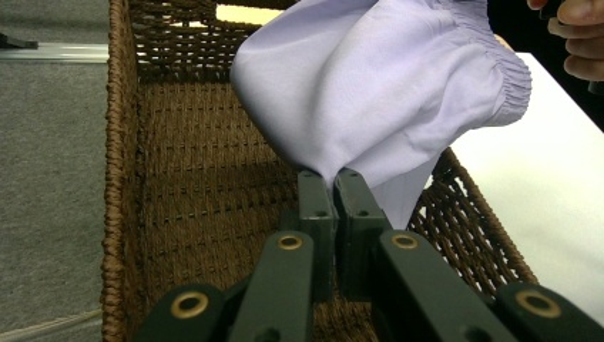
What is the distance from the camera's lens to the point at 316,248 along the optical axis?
0.267ft

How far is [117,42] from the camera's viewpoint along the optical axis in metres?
0.207

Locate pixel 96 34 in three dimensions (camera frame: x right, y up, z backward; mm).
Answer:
(-822, 545, -1229)

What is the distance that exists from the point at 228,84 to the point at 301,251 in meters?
0.338

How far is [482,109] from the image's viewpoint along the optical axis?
17.0cm

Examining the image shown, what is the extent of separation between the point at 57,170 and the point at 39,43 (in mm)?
550

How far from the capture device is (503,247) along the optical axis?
23.2 cm

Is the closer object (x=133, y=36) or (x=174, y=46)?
(x=133, y=36)

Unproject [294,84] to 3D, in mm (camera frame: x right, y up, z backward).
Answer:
(-3, 40, -144)

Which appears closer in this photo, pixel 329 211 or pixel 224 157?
pixel 329 211

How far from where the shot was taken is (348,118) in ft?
0.406

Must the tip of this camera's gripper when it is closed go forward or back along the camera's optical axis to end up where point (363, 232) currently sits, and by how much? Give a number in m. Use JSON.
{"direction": "back", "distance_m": 0.032}

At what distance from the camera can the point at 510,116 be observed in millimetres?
185

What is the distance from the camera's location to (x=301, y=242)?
0.233 feet

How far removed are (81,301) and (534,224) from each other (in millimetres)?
986

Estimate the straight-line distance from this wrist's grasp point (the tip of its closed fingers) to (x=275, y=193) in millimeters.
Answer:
209

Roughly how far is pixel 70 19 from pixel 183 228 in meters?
1.424

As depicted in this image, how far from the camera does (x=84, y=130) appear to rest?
1.022 m

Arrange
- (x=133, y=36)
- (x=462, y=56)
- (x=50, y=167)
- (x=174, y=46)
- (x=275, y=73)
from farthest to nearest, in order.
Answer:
(x=50, y=167) → (x=174, y=46) → (x=133, y=36) → (x=462, y=56) → (x=275, y=73)

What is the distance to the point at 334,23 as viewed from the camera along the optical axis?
0.564 ft

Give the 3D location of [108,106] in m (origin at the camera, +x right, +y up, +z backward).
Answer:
(-0.113, 0.038, -0.180)

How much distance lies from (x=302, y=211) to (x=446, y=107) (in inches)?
4.63

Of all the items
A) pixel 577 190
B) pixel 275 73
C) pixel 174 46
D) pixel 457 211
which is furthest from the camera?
pixel 577 190

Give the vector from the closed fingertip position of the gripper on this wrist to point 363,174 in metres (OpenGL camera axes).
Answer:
(0.017, 0.005, -0.024)

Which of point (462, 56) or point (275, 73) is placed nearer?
point (275, 73)

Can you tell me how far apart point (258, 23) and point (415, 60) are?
0.237 m

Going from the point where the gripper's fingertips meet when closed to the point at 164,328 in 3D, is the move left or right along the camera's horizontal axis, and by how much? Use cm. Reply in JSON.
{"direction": "left", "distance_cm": 3.2}
